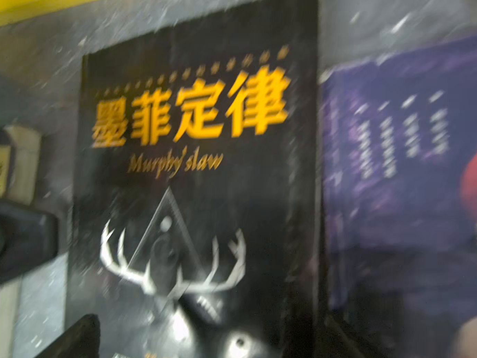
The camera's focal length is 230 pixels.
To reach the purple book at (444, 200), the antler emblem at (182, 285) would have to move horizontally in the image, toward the right.
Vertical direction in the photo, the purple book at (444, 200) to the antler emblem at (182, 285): down.
